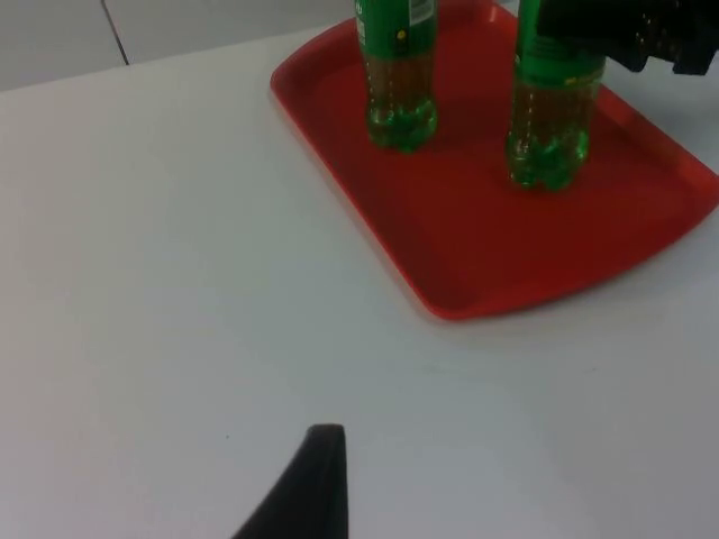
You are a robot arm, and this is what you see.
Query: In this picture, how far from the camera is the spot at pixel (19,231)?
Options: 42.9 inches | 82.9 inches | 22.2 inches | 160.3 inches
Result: 22.2 inches
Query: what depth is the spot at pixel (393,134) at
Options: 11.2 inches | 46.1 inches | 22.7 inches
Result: 22.7 inches
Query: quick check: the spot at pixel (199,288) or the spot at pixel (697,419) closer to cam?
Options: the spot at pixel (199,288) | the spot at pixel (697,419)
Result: the spot at pixel (697,419)
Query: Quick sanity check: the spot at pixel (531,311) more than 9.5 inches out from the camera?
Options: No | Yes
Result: Yes
